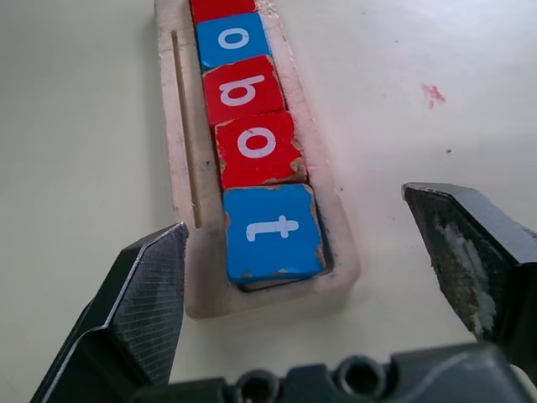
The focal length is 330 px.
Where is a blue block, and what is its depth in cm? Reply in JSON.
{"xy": [274, 243], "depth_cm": 10.1}
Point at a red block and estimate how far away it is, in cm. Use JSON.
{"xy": [260, 153], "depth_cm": 11.6}
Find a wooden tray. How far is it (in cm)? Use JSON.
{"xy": [211, 297], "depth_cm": 10.7}
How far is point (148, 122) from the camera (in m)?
0.157
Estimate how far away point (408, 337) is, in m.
0.107
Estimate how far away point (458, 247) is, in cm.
7.5
